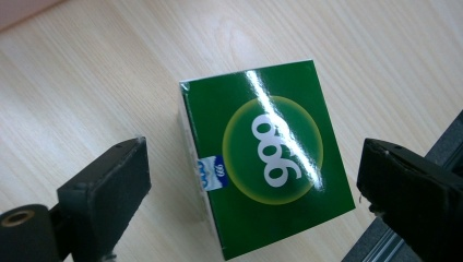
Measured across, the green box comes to 7.4 cm.
